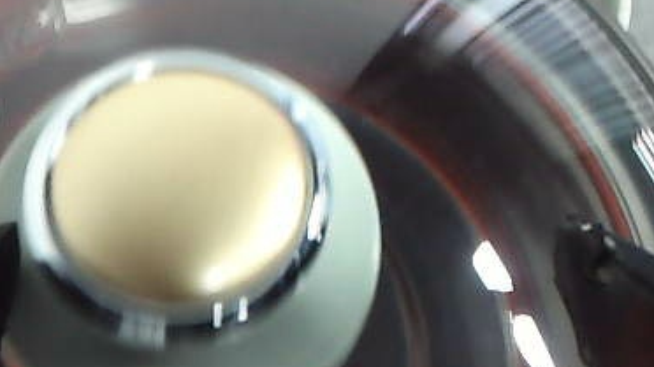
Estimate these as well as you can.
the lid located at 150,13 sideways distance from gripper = 0.040 m to the left
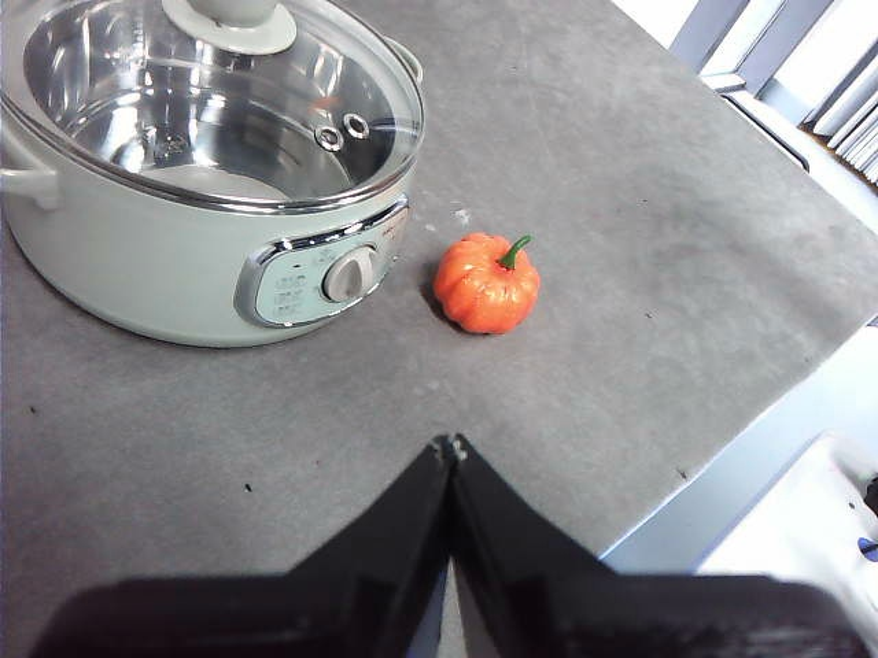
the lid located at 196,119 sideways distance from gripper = 0.184 m to the left
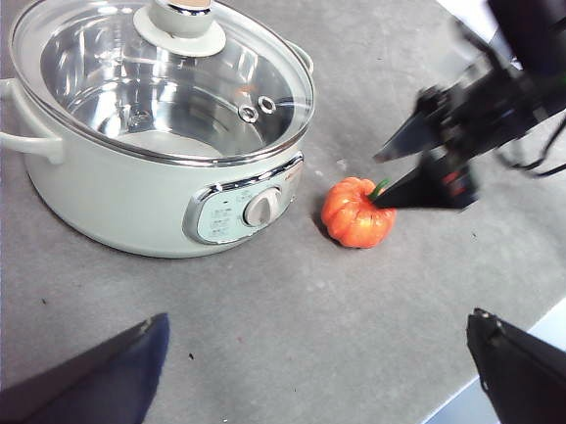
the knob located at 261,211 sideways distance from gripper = 0.052 m to the left
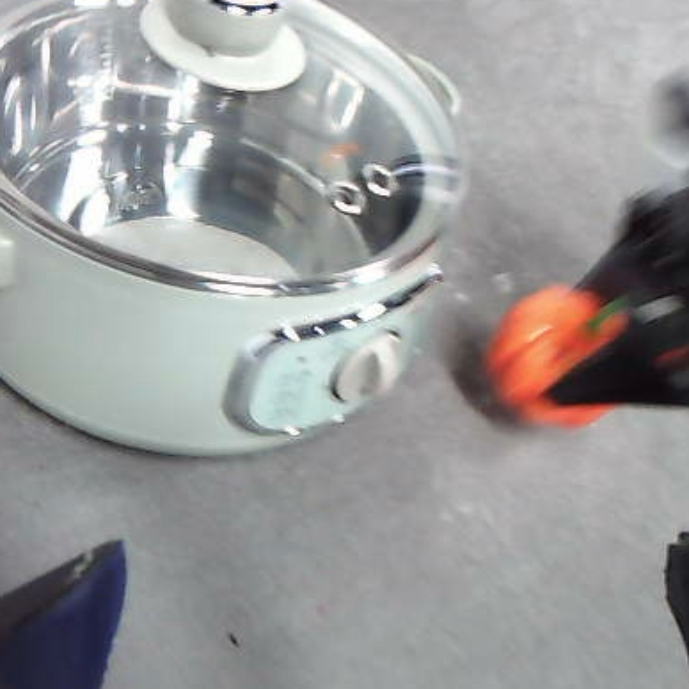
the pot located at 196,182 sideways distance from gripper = 0.121 m to the left
